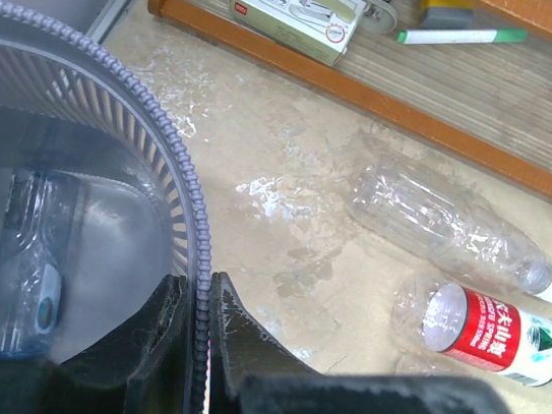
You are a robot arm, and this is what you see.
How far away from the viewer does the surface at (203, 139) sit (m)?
Depth: 0.424 m.
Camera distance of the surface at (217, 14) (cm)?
It's roughly 42.5 cm from the lens.
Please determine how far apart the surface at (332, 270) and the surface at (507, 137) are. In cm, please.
About 22.0 cm apart.
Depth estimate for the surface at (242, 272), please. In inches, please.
Maybe 16.6 in.
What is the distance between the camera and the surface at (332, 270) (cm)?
It's 43.5 cm away.
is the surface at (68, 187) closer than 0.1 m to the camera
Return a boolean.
false
